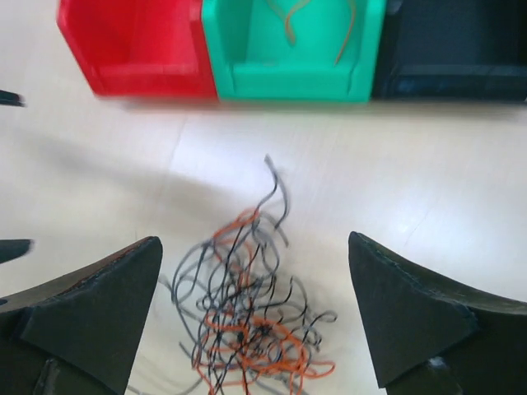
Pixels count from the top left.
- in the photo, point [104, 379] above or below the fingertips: below
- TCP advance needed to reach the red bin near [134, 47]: 23.2 cm
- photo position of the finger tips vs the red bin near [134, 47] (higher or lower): lower
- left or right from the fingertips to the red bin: left
